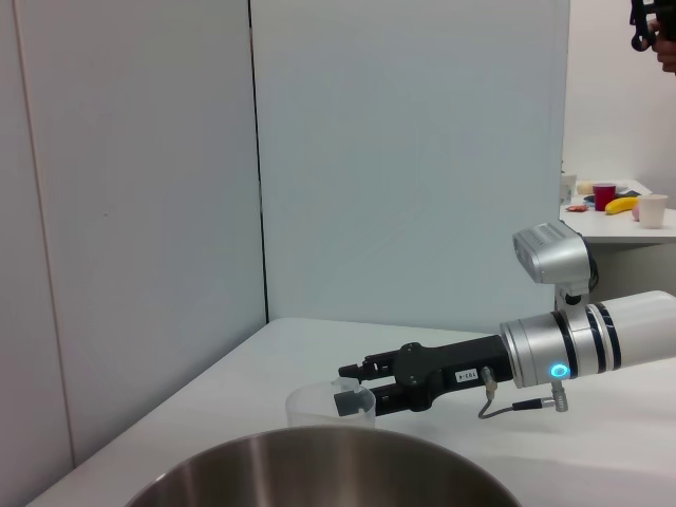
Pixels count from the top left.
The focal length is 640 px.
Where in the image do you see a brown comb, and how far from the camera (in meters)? brown comb not found
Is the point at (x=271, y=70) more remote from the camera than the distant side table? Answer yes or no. no
